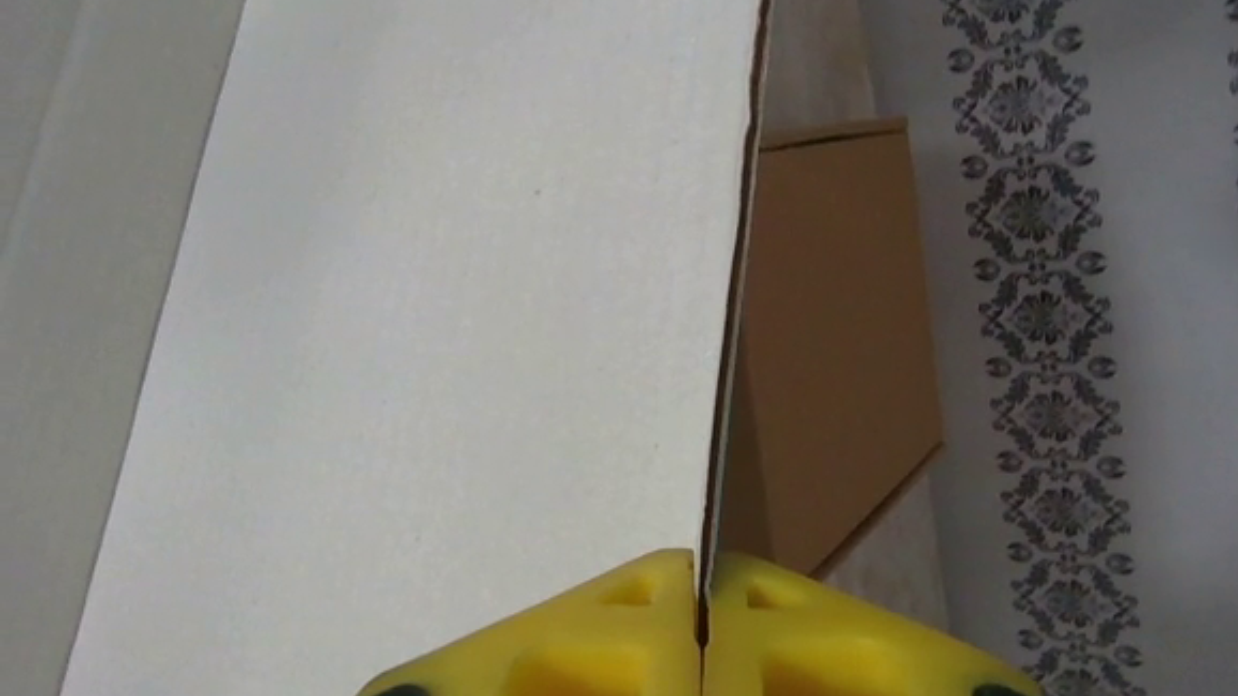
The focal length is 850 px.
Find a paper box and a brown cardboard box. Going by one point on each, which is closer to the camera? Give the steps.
Paper box: pixel (463, 24), depth ≈ 15.5 cm
Brown cardboard box: pixel (836, 388), depth ≈ 29.9 cm
Depths: 15.5 < 29.9
Closer: paper box
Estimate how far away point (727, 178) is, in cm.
12.1
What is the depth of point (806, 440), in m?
0.280
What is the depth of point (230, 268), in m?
0.162
